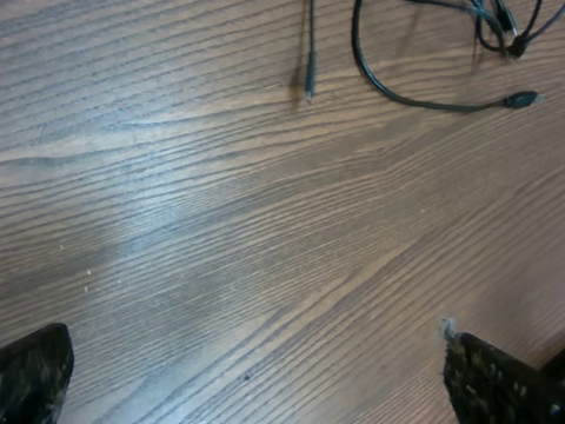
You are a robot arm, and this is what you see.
<question>Estimate how far from the lens pixel 157,346 is.
(A) 25.5 cm
(B) 16.5 cm</question>
<answer>(A)</answer>
<question>How far does pixel 160,107 lie from the point of view of this shot?
(A) 12.5 cm
(B) 53.7 cm
(C) 25.9 cm</question>
<answer>(C)</answer>
<question>Distance, pixel 157,346 to pixel 562,266?
(A) 46.5 cm
(B) 94.6 cm
(C) 192.6 cm</question>
<answer>(A)</answer>
<question>Looking at this photo, would you say pixel 181,189 is nearer to the camera than pixel 546,264?
(A) Yes
(B) No</question>
<answer>(A)</answer>
